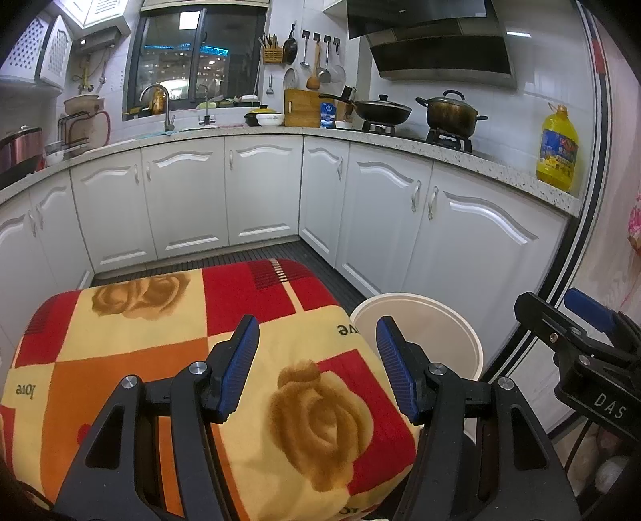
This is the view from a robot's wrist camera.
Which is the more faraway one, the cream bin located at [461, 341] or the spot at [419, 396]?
the cream bin located at [461, 341]

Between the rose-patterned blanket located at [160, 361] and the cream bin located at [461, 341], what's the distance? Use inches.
around 20.4 inches

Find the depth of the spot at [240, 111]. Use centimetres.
around 147.4 centimetres

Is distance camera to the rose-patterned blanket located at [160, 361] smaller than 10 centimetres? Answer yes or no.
no

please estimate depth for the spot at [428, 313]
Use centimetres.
around 49.1 centimetres

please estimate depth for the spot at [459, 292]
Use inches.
around 26.1 inches

